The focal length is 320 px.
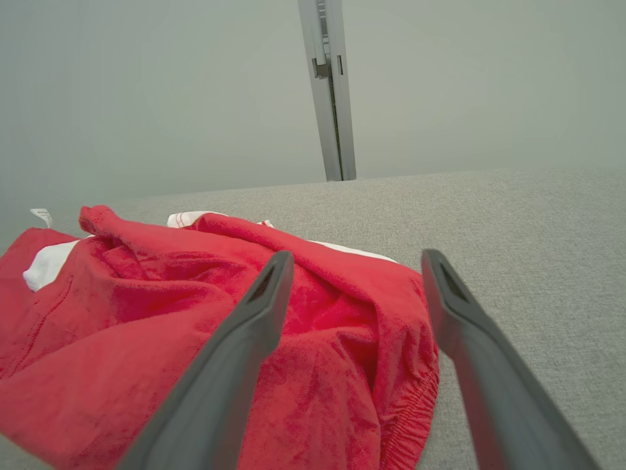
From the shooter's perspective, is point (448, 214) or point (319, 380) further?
point (448, 214)

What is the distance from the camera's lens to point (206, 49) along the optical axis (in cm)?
66.4

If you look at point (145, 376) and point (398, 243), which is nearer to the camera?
point (145, 376)

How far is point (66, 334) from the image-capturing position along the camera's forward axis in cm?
23.0

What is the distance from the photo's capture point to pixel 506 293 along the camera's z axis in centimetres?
23.0

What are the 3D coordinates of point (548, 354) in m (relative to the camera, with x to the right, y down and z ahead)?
(0.148, 0.076, 0.186)

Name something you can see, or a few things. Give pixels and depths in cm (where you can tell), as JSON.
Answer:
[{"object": "grey upright post", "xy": [328, 91], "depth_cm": 67.5}, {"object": "garment", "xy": [175, 313]}]

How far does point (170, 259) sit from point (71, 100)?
0.79 metres

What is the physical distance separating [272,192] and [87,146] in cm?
62.7

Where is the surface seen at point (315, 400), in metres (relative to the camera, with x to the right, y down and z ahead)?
(0.001, 0.068, 0.131)

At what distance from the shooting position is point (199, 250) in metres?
0.21

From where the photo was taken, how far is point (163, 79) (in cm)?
71.0

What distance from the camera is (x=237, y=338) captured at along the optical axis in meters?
0.08

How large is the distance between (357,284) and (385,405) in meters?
0.06

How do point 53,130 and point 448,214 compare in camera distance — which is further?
point 53,130

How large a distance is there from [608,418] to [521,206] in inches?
9.03

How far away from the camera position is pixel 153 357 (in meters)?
0.14

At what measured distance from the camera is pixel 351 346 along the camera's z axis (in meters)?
0.15
